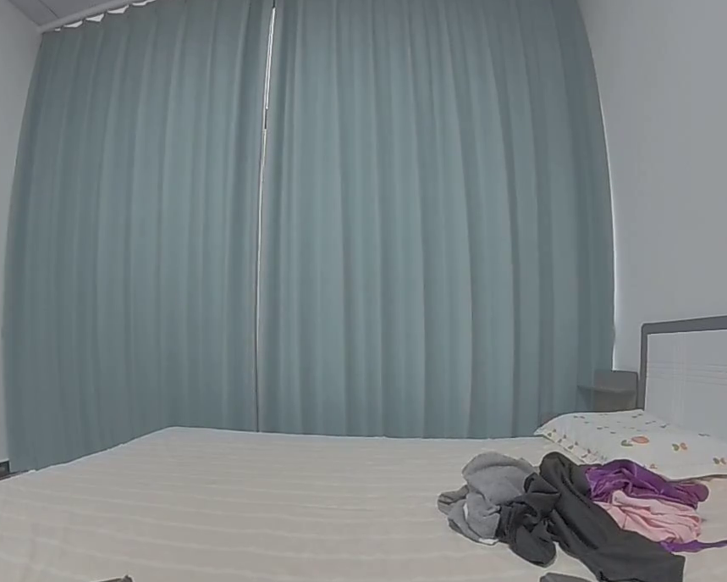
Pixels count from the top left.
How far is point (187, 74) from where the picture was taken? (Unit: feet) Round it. 7 feet
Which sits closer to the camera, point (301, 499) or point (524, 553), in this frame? point (524, 553)
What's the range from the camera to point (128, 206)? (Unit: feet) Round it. 7 feet
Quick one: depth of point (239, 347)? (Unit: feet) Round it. 7 feet
